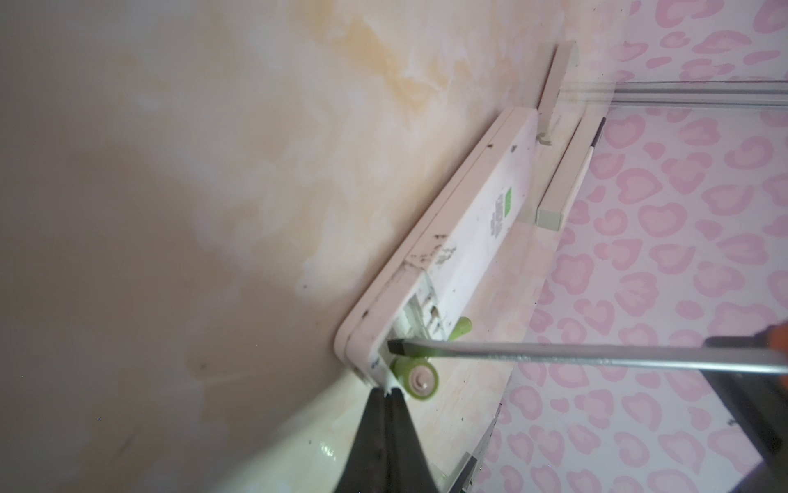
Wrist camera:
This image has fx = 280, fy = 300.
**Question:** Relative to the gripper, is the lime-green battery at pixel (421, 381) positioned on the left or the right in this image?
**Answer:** right

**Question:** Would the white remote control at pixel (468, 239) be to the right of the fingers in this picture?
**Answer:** yes

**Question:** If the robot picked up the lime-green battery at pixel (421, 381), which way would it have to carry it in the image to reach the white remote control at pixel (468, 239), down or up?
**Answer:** up

